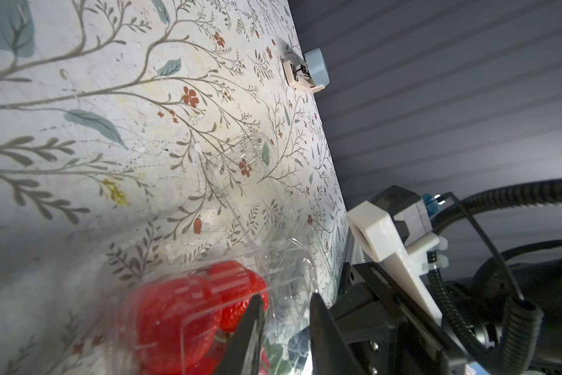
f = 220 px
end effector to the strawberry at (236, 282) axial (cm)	2.6
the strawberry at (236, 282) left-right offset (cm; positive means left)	+2.8
